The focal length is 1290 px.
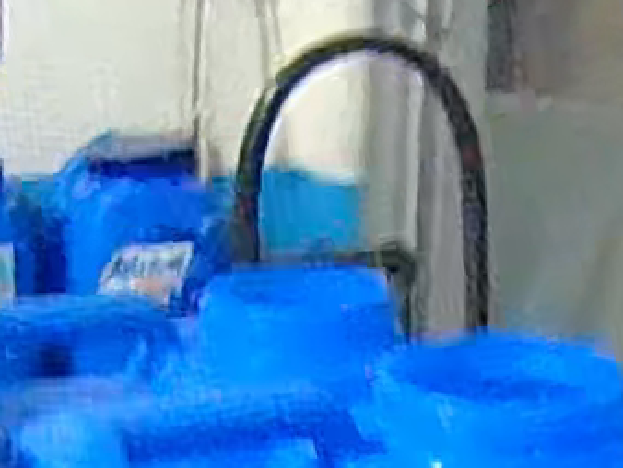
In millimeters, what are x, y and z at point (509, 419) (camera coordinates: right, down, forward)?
(90, 84, 586)

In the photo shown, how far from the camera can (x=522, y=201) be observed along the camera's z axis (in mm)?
1259

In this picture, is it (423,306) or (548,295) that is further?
(423,306)

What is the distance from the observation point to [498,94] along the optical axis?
1.473 m

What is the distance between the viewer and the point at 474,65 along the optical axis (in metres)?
1.480

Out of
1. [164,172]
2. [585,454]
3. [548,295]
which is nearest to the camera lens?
[585,454]

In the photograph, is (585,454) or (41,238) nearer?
(585,454)

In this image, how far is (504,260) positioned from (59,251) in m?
0.445

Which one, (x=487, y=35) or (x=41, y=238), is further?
(x=487, y=35)

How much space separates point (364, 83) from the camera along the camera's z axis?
4.961 ft

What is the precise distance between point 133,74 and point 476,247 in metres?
0.633

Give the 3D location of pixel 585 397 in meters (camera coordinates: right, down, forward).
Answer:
(0.124, 0.074, 0.589)

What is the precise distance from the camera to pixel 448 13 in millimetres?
1493

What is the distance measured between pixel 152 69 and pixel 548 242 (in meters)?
0.549

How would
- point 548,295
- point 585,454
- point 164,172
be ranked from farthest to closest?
1. point 164,172
2. point 548,295
3. point 585,454

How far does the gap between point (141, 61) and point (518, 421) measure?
1.034 metres

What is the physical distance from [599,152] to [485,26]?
0.325m

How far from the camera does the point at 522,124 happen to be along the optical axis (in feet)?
4.098

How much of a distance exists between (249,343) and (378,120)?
0.813 m

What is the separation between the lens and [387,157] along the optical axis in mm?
1529

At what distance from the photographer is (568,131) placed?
121.3 cm

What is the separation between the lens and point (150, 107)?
1.541 meters

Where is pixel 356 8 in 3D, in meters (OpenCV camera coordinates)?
(0.053, -0.269, 1.547)
